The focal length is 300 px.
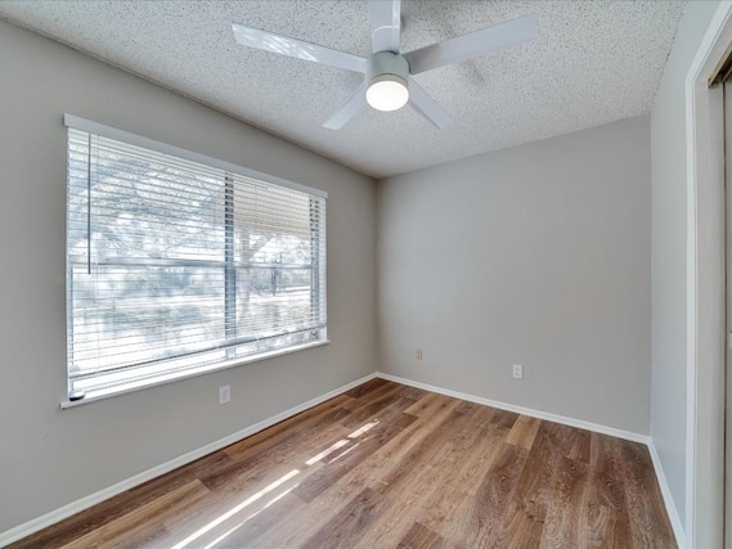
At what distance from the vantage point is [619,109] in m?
2.02

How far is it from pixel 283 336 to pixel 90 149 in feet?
5.71

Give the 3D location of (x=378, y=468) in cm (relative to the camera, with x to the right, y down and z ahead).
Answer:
(9, 126, 192)

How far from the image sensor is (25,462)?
1.50 meters

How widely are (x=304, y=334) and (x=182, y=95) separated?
2058 millimetres

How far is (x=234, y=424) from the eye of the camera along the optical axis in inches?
89.4

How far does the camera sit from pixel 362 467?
6.35 feet

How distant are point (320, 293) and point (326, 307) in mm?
152

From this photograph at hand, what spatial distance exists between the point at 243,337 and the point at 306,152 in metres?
1.74

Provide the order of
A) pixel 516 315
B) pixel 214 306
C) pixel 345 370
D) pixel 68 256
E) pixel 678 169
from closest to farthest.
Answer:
pixel 678 169 → pixel 68 256 → pixel 214 306 → pixel 516 315 → pixel 345 370

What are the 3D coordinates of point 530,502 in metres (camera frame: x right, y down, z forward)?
(0.92, 1.26, 1.59)

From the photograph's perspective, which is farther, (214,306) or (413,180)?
(413,180)

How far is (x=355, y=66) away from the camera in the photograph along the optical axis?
136 centimetres

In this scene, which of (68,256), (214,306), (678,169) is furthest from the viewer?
(214,306)

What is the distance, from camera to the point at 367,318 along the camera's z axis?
3.50 meters

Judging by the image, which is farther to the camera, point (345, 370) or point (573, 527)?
point (345, 370)

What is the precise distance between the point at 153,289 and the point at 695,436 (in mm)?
2790

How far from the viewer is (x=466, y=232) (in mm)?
2914

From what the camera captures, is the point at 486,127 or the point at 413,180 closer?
the point at 486,127

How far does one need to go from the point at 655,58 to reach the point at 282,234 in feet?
8.78

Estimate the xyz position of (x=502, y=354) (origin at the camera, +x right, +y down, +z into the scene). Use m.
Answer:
(1.28, 0.74, 2.70)

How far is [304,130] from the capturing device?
8.00ft

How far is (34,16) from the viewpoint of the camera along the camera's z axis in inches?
56.7
